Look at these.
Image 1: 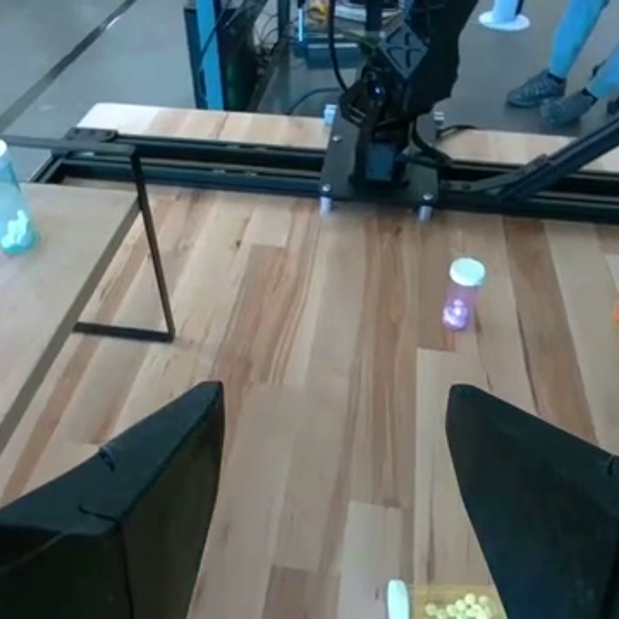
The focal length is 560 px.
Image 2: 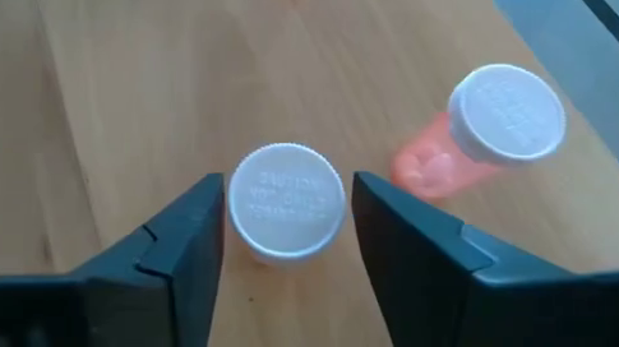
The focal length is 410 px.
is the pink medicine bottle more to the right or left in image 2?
right
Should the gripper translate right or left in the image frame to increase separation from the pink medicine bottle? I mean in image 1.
left
